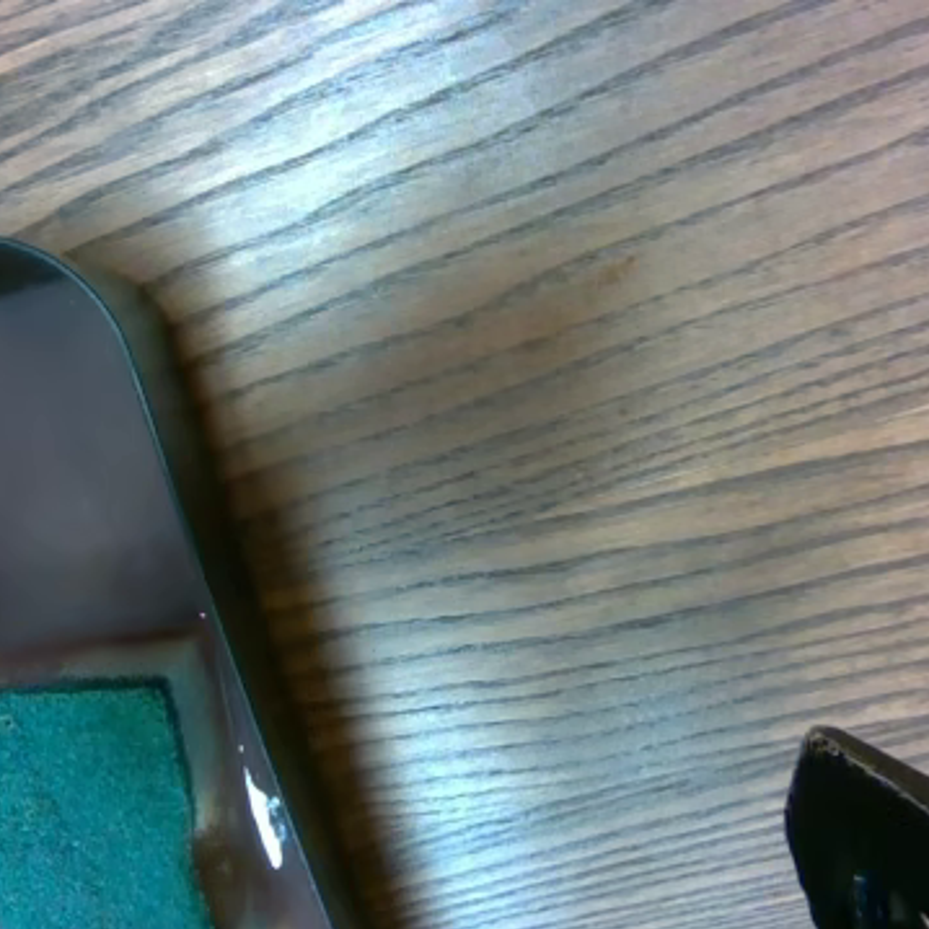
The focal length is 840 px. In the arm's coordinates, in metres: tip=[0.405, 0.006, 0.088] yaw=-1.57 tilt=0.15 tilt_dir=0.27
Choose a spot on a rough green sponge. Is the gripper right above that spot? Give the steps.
Rough green sponge: pixel (84, 868)
Where the gripper would land: (402, 502)
Gap right in the image ~ -0.064 m
Gap up in the image ~ -0.071 m
Image right, in the arm's axes = (cos(yaw), sin(yaw)) = (cos(-1.57), sin(-1.57)) = (0.001, -1.000)
Image up, in the arm's axes = (-sin(yaw), cos(yaw)) = (1.000, 0.001)
Move = gap right * image right + gap up * image up = -0.064 * (0.001, -1.000) + (-0.071) * (1.000, 0.001) = (-0.071, 0.064) m
New position = tip + move = (0.405, 0.006) + (-0.071, 0.064) = (0.334, 0.070) m
Distance to move = sqrt((-0.071)**2 + 0.064**2) = 0.096 m
Lined up (within 0.02 m)? 0.096 >= 0.02, so no
